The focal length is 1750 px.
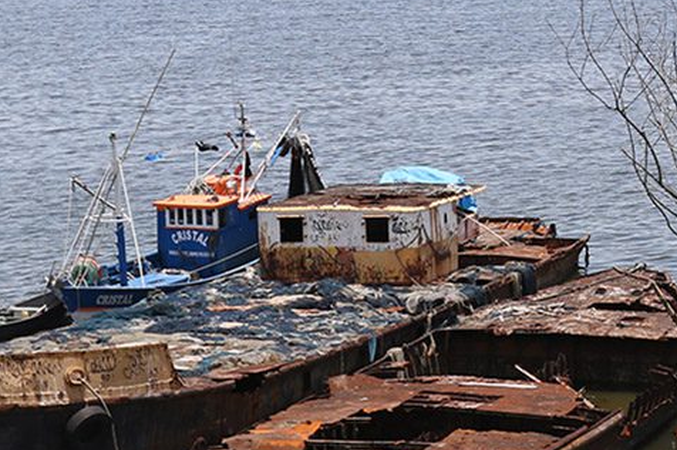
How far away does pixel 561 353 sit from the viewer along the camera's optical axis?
1389 inches

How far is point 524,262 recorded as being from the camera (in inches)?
1671

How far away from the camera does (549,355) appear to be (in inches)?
1384

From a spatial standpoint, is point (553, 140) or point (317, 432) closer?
point (317, 432)

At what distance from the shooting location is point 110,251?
49.4 meters

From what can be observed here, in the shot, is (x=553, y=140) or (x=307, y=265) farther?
(x=553, y=140)

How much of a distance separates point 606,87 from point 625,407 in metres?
37.1

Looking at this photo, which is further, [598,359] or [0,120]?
[0,120]

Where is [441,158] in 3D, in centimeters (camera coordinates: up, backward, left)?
(233, -6187, -364)

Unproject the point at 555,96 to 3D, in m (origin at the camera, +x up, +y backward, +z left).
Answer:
(5.45, -74.56, -9.20)

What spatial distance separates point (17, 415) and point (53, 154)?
1574 inches

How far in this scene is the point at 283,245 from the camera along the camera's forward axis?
122 ft

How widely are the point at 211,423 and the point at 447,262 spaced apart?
1146cm

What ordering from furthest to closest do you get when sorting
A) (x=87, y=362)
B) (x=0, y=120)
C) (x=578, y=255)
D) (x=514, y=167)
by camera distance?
(x=0, y=120)
(x=514, y=167)
(x=578, y=255)
(x=87, y=362)

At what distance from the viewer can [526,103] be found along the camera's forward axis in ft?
240

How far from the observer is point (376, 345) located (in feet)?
110

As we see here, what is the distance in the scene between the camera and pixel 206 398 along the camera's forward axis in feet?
93.1

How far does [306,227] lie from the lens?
3722cm

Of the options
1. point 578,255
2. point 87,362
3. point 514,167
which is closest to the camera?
point 87,362

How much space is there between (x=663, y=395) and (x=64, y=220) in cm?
2631

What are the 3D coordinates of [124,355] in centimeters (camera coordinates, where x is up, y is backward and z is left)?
(-204, -2726, 336)

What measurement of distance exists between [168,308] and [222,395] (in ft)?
20.9

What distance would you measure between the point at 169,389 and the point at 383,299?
918cm
